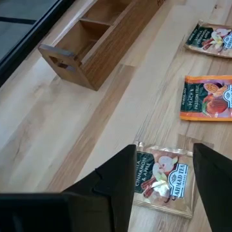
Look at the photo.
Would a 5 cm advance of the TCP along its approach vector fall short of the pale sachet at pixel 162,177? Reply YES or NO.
YES.
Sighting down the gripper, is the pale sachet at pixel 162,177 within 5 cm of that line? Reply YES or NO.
NO.
